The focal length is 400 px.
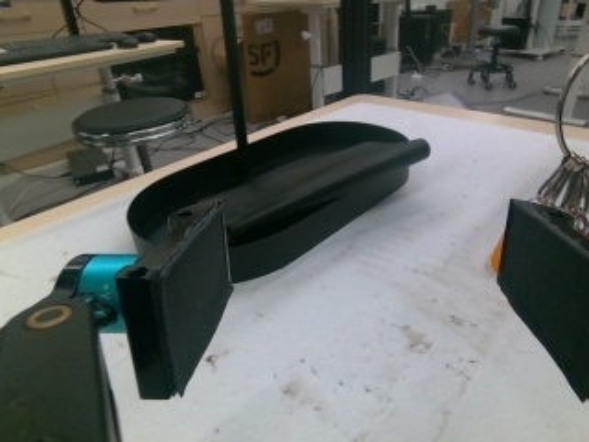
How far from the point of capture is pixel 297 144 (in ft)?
1.567

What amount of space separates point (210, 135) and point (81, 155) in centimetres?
69.2

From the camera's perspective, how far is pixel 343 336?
9.19 inches

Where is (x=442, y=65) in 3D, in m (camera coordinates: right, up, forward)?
(1.335, 1.399, 3.477)

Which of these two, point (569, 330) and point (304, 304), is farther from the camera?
point (304, 304)

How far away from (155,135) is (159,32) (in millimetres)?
1642

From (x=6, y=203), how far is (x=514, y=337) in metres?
2.231

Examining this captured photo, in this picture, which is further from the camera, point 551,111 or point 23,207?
point 551,111

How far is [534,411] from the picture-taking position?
180mm

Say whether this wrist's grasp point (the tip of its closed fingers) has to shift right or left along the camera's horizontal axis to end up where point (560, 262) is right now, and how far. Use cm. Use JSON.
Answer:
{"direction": "right", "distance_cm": 3.6}

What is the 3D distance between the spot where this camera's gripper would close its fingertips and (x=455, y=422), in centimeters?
12.4

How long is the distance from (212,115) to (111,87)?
3.506 ft

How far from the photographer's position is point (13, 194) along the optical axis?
6.566ft

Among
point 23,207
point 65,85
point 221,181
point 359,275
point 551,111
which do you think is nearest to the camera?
point 359,275

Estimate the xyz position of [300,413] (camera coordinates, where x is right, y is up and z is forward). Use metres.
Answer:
(0.003, -0.094, 0.194)

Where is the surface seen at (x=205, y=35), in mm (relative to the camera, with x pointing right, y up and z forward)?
(-561, 1177, 2589)

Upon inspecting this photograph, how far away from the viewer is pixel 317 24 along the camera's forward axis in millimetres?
2064

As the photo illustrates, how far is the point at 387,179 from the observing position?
35.9 centimetres

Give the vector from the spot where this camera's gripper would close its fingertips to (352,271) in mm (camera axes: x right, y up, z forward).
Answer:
(22, -29, 171)

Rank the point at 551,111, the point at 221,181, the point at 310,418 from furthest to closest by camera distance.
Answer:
1. the point at 551,111
2. the point at 221,181
3. the point at 310,418

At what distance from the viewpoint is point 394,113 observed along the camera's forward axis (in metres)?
0.602

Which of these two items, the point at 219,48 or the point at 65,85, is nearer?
the point at 65,85

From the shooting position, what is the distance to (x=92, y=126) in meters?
1.075

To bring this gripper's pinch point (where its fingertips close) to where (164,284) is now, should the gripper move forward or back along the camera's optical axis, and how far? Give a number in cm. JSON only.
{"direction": "back", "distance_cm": 3.9}

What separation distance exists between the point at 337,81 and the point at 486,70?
1663mm

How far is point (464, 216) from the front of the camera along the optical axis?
13.08 inches

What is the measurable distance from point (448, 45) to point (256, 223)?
4031 mm
